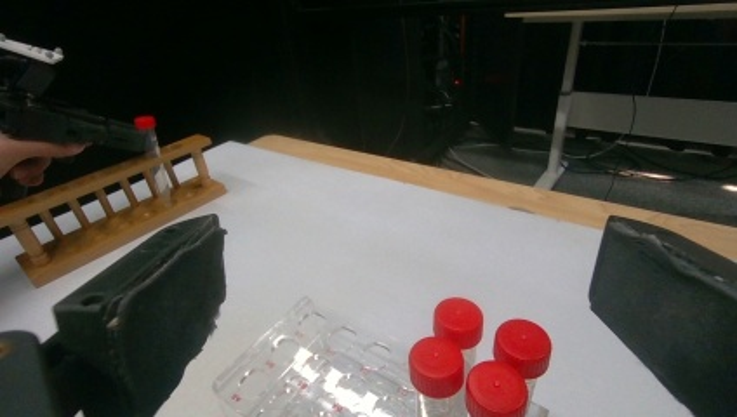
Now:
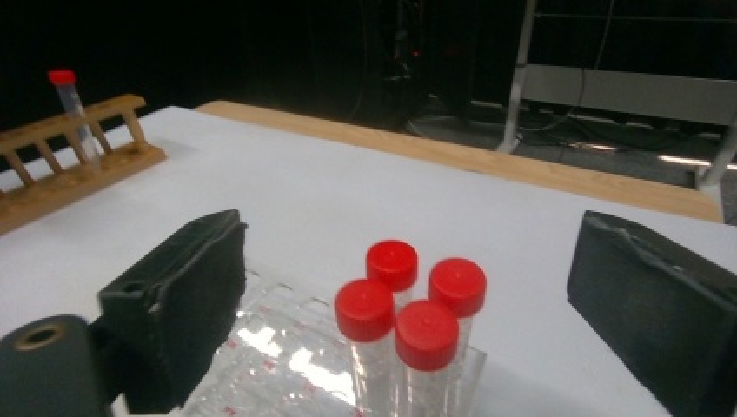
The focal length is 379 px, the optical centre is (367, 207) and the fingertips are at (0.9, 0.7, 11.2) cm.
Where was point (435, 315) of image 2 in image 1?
[504, 377]
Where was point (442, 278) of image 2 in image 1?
[508, 340]
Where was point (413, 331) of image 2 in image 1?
[484, 392]
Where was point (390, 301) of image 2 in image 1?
[460, 359]
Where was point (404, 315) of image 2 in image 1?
[474, 375]
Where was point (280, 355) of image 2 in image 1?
[346, 398]
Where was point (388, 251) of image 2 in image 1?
[455, 309]
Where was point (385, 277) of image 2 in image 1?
[452, 334]
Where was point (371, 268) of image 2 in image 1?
[439, 325]
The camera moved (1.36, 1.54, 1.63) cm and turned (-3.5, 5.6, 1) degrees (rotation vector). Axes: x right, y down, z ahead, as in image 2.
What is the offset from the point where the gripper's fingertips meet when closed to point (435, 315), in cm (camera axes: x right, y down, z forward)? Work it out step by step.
In image 1: (504, 377)
Lens distortion: small
With the camera's turn undone = (504, 377) rotated by (3.5, -5.6, -1) degrees = (463, 343)
Shift in x = 463 - 435 = 28 px
Pixels from centre = 463 - 367 = 96 px
Depth = (focal length * move right - pixels from centre * move ahead) / shift = (379 * 1.36 - 96 * 1.63) / 28 = (515.44 - 156.48) / 28 = 358.96 / 28 = 12.8 cm
Right of the camera = (x - centre x) * depth / focal length = (435 - 367) * 12.8 / 379 = 2.3 cm
Down from the camera = (y - centre y) * depth / focal length = (315 - 207) * 12.8 / 379 = 3.6 cm
Offset = (right, down, depth) - fingertips = (2.3, 3.6, 12.8) - (0.9, 0.7, 11.2) = (1.4, 2.9, 1.6) cm
Between the fingers? no
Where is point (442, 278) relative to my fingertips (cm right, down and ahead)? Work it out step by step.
In image 1: (508, 340)
Lens distortion: small
With the camera's turn undone = (508, 340) rotated by (3.5, -5.6, -1) degrees = (467, 309)
Shift in y = 309 - 278 = 31 px
Pixels from centre = 309 - 207 = 102 px
Depth = (focal length * move down - pixels from centre * move ahead) / shift = (379 * 1.54 - 102 * 1.63) / 31 = (583.66 - 166.26) / 31 = 417.4 / 31 = 13.5 cm
Right of the camera = (x - centre x) * depth / focal length = (442 - 367) * 13.5 / 379 = 2.7 cm
Down from the camera = (y - centre y) * depth / focal length = (278 - 207) * 13.5 / 379 = 2.5 cm
Offset = (right, down, depth) - fingertips = (2.7, 2.5, 13.5) - (0.9, 0.7, 11.2) = (1.8, 1.8, 2.3) cm
Between the fingers? no
